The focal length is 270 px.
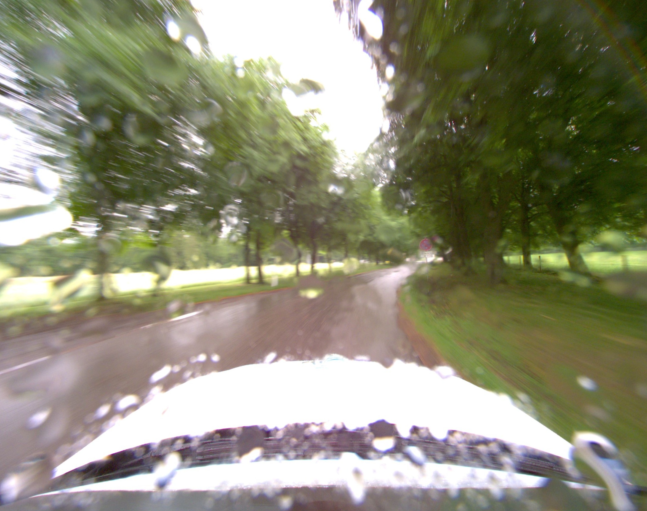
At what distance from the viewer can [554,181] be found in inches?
623

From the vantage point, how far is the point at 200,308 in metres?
8.68

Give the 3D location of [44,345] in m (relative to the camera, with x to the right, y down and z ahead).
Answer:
(-5.28, 1.68, 4.94)

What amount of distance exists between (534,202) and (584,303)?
17284 millimetres

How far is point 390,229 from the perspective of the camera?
4963 centimetres

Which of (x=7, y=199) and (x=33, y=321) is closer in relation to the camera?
(x=33, y=321)

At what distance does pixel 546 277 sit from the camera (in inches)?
681

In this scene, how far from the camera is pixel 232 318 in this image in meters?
6.88

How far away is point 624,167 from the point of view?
40.6 feet

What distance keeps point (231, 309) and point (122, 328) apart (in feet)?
8.85

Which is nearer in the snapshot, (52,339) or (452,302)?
(52,339)

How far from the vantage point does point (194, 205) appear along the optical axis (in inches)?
687

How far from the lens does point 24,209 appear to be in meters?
10.8

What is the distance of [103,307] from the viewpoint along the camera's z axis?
8.53m

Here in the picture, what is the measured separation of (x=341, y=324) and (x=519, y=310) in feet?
16.8

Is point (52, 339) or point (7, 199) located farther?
point (7, 199)

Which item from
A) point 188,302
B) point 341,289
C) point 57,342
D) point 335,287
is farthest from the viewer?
point 335,287

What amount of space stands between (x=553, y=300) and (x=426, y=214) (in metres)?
24.1

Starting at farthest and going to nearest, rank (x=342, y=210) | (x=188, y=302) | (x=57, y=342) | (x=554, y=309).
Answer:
1. (x=342, y=210)
2. (x=188, y=302)
3. (x=554, y=309)
4. (x=57, y=342)

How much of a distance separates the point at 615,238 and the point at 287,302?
24753mm

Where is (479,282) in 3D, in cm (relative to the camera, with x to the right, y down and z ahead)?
(860, 147, 1497)

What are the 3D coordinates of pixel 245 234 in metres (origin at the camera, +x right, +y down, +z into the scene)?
(-7.16, -1.88, 24.46)

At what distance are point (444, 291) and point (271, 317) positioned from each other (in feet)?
30.8
